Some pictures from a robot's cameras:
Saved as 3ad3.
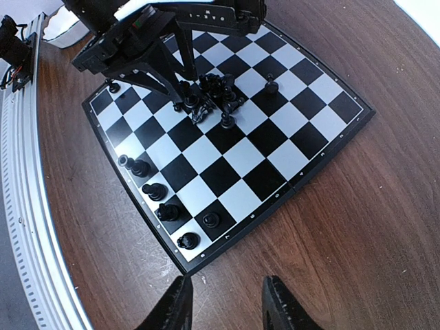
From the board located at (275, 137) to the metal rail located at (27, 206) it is 38.8 cm.
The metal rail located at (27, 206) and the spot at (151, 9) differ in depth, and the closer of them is the spot at (151, 9).
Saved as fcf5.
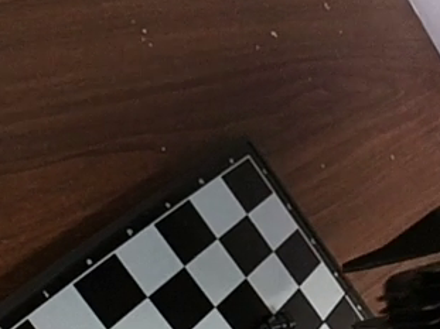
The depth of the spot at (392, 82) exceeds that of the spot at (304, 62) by 7.5 cm.
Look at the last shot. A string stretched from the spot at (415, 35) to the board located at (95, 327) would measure 56.4 cm.
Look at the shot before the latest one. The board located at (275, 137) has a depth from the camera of 24.0 cm.
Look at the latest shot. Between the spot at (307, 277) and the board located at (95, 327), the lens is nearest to the board located at (95, 327).
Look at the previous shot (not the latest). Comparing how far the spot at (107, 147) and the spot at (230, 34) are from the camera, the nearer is the spot at (230, 34).
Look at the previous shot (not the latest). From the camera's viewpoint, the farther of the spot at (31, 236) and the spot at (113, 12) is the spot at (31, 236).
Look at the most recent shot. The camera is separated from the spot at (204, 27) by 39.7 cm.
